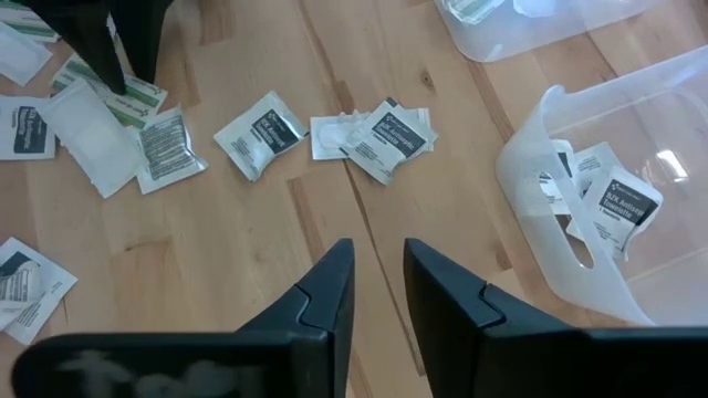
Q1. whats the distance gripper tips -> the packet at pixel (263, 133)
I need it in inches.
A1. 7.4 in.

